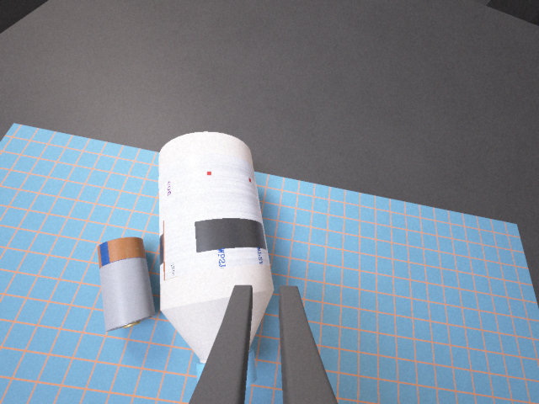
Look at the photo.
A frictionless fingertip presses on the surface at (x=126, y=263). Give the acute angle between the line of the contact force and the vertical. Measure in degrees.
27°.
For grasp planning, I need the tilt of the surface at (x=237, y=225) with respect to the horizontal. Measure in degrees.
27°.
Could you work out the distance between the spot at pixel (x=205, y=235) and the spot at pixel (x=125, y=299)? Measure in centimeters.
7 cm.
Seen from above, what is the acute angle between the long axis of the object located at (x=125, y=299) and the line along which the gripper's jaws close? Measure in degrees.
70°.
